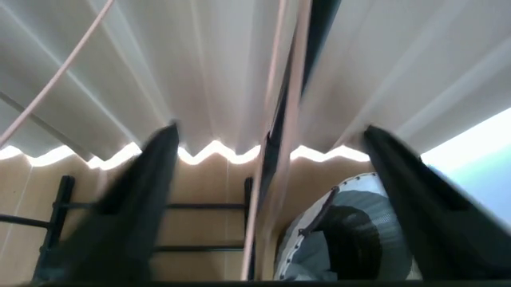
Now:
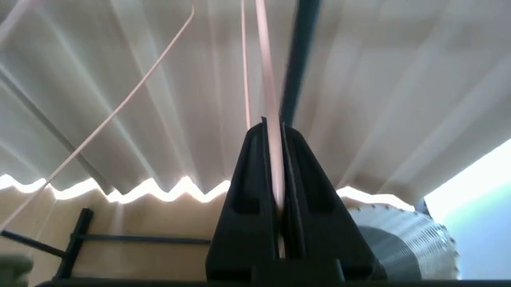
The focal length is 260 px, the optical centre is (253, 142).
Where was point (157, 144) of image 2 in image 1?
[135, 108]
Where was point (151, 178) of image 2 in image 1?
[132, 143]
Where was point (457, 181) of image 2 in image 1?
[459, 142]
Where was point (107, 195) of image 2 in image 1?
[87, 162]
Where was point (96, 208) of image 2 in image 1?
[77, 175]
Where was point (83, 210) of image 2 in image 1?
[63, 177]
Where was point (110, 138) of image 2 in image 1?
[78, 103]
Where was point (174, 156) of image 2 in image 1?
[156, 119]
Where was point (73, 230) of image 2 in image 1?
[55, 199]
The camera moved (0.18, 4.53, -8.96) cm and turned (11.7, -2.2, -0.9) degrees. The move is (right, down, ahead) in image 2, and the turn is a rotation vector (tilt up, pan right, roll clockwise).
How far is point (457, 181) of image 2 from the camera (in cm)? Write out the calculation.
Match in image 1: (459, 142)
Lens distortion: small
Corrected for the turn = (459, 142) rotated by (-11.7, 2.2, 0.9) degrees = (480, 200)
Disparity in x = 480 - 457 = 23 px
Pixels from centre = 480 - 253 = 227 px
Depth = (focal length * move right - pixels from centre * move ahead) / disparity = (260 * 0.18 - 227 * (-8.96)) / 23 = (46.8 - (-2033.92)) / 23 = 2080.72 / 23 = 90.5 cm
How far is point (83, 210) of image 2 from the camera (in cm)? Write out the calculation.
Match in image 1: (63, 177)
Lens distortion: small
Corrected for the turn = (63, 177) rotated by (-11.7, 2.2, 0.9) degrees = (68, 229)
Disparity in y = 229 - 210 = 19 px
Pixels from centre = 229 - 142 = 87 px
Depth = (focal length * move down - pixels from centre * move ahead) / disparity = (260 * 4.53 - 87 * (-8.96)) / 19 = (1177.8 - (-779.52)) / 19 = 1957.32 / 19 = 103.0 cm
